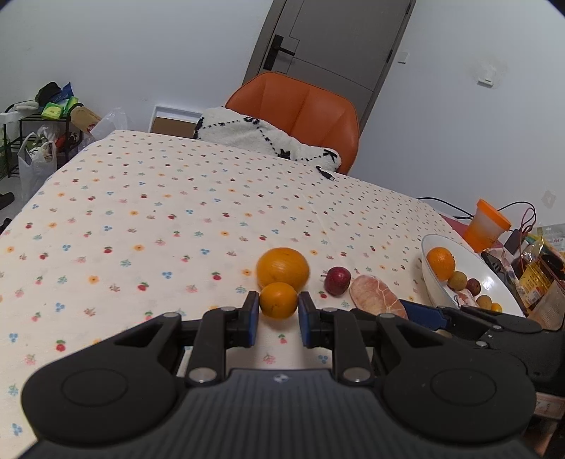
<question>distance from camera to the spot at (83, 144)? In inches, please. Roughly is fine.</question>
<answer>47 in.</answer>
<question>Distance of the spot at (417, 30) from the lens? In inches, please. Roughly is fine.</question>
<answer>45 in.</answer>
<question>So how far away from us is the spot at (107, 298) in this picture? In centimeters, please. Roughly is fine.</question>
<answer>14 cm.</answer>
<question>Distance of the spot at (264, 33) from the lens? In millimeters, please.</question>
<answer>1200 mm.</answer>
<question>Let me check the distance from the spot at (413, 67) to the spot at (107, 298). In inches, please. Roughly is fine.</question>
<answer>71 in.</answer>
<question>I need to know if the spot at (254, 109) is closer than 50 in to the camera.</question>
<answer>Yep.</answer>
